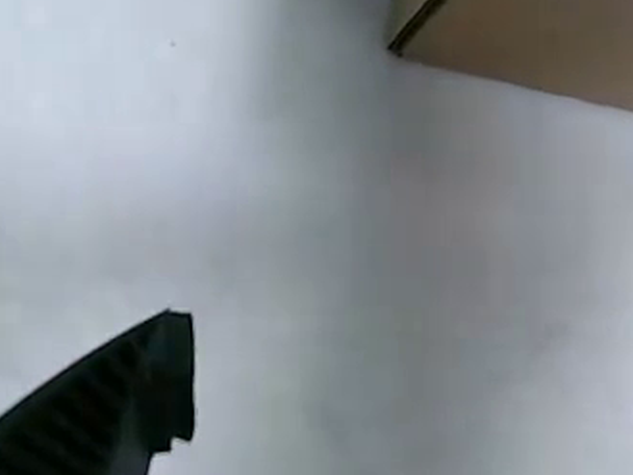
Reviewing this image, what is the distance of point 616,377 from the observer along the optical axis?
0.197 meters

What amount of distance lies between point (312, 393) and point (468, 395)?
33mm

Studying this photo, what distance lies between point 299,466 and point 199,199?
0.057 m

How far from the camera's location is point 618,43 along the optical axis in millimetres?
173

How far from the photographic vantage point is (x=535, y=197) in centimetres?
19.5

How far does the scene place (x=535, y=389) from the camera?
191mm

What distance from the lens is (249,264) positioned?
0.580 ft

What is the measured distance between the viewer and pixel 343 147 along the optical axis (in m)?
0.184

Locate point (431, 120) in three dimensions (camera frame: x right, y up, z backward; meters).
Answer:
(0.025, 0.025, -0.190)

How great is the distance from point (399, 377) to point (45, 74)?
0.311 feet

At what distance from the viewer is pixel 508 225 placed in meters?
0.193

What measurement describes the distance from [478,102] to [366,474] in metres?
0.082

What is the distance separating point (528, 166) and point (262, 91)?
6.0 cm

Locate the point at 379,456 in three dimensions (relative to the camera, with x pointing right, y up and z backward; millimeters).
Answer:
(13, -44, -181)

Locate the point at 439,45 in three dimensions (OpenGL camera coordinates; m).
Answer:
(0.025, 0.040, -0.183)

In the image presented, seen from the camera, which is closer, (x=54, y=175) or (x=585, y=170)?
(x=54, y=175)

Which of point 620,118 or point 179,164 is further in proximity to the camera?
point 620,118

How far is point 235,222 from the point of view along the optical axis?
177 millimetres

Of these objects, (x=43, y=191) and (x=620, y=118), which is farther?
(x=620, y=118)

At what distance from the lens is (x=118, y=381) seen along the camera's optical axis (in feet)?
0.370
